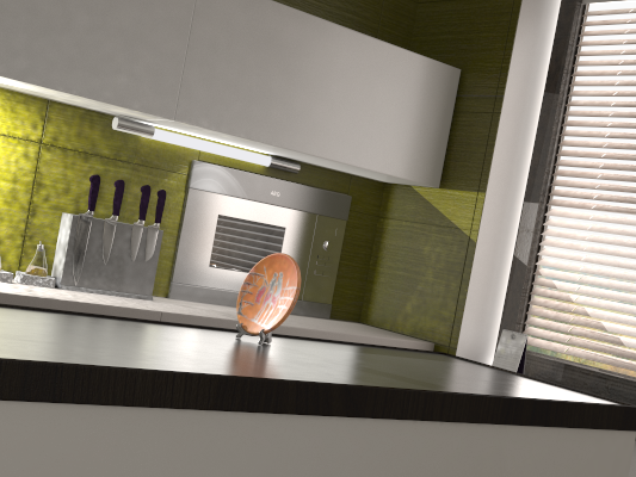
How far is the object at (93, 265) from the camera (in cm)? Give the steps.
Opposite edges: (55, 249), (157, 267)
True size ≈ 31.8 cm
Size in the image = sqrt((157 - 55)^2 + (267 - 249)^2) = 104 px
Focal length ≈ 1060 px
Distance from the camera = focal length * true size / size in the image = 1060 * 31.8 / 104 = 324.1 cm
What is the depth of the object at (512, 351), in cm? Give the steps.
Opposite edges: (515, 331), (506, 370)
True size ≈ 13.4 cm
Size in the image = sqrt((515 - 506)^2 + (370 - 331)^2) = 40 px
Distance from the camera = focal length * true size / size in the image = 1060 * 13.4 / 40 = 355.1 cm
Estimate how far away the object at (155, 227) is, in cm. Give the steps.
Opposite edges: (159, 189), (149, 260)
True size ≈ 22.0 cm
Size in the image = sqrt((159 - 149)^2 + (260 - 189)^2) = 72 px
Distance from the camera = focal length * true size / size in the image = 1060 * 22.0 / 72 = 323.9 cm
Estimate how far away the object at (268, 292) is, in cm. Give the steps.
Opposite edges: (288, 255), (248, 334)
True size ≈ 18.7 cm
Size in the image = sqrt((288 - 248)^2 + (334 - 255)^2) = 89 px
Distance from the camera = focal length * true size / size in the image = 1060 * 18.7 / 89 = 222.7 cm
